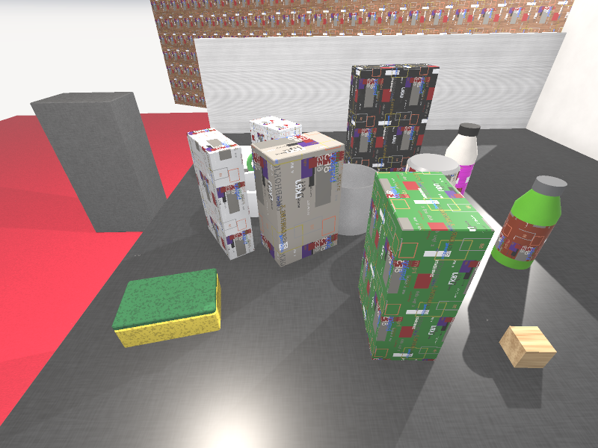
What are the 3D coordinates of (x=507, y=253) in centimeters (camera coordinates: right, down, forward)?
(28.4, 4.0, 39.2)

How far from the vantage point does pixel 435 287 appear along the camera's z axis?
23.0cm

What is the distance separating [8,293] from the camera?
152.2 cm

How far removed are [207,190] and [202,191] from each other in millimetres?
38

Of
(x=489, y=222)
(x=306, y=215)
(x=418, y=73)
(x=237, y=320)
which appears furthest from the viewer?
(x=418, y=73)

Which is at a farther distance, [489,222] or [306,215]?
[489,222]

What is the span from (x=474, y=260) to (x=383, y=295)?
0.07m

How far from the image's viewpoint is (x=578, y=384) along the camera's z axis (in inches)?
10.59

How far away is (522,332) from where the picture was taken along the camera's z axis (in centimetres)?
28.4

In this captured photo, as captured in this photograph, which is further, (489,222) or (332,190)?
(489,222)

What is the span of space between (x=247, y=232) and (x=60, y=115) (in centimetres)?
173.3

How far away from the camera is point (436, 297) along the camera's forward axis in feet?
0.78

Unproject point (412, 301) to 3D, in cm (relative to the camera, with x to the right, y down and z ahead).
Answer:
(9.4, 6.4, 24.0)

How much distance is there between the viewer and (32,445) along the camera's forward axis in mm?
236

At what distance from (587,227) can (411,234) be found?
48.0 centimetres

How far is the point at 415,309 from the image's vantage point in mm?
246

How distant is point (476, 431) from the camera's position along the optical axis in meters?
0.24

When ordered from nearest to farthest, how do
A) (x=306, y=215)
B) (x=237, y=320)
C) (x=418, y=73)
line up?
1. (x=237, y=320)
2. (x=306, y=215)
3. (x=418, y=73)

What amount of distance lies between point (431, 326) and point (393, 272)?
80 millimetres

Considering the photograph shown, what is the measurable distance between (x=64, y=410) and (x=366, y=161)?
1.989ft

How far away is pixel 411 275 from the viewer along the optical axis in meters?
0.22

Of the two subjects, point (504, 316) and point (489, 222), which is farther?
point (489, 222)

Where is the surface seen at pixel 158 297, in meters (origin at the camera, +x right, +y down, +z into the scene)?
(-0.154, 0.080, 0.315)
